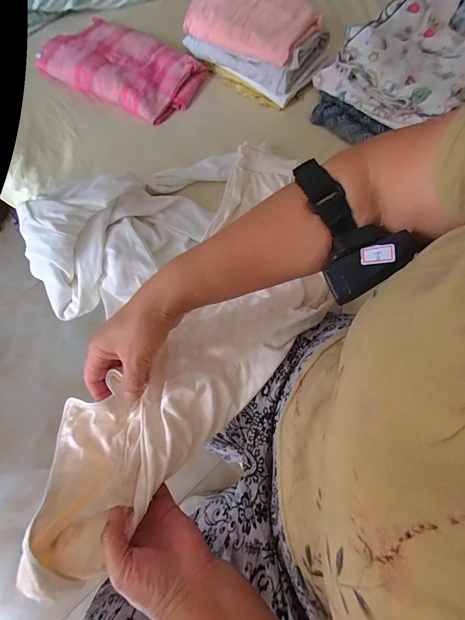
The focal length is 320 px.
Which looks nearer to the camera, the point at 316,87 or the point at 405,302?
the point at 405,302

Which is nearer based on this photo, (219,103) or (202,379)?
(202,379)

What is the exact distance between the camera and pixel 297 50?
69.6 cm

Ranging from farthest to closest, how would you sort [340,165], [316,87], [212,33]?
[316,87], [212,33], [340,165]

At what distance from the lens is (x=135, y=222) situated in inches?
21.25

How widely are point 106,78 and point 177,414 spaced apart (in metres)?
0.754

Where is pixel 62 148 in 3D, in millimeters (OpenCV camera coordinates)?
(-360, -342, 680)

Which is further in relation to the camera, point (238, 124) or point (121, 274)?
point (238, 124)

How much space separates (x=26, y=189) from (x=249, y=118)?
19.74 inches

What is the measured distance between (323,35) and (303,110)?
18.9cm

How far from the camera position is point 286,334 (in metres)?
0.373

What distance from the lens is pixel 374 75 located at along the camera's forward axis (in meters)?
0.663

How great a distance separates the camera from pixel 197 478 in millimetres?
904

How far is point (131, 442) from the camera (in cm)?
32.5

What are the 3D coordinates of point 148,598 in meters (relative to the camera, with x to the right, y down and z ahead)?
(-0.066, 0.227, 0.253)

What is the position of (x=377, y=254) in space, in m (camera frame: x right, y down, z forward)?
(0.112, -0.043, 0.248)

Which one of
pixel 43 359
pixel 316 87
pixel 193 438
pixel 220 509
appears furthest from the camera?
pixel 43 359

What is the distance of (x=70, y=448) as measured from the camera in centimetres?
31.6

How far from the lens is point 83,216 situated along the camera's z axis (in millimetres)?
501

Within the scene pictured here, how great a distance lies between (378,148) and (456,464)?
0.710 feet

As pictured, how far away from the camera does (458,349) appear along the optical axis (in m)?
0.150

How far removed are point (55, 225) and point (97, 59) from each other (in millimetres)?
502

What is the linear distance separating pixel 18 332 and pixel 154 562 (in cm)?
95.9
